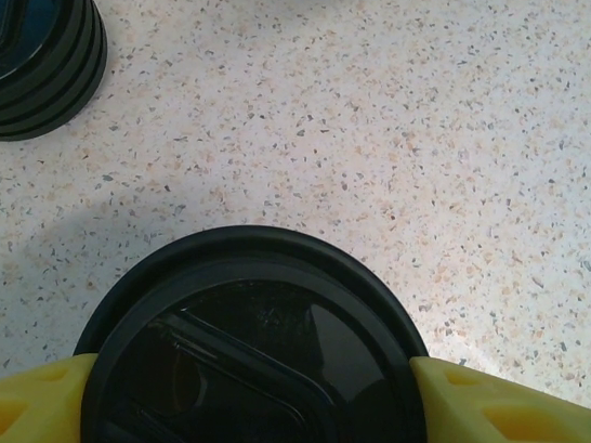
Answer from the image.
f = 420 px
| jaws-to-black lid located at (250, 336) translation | Left: 0.1 cm, up: 1.4 cm and back: 0.2 cm. |
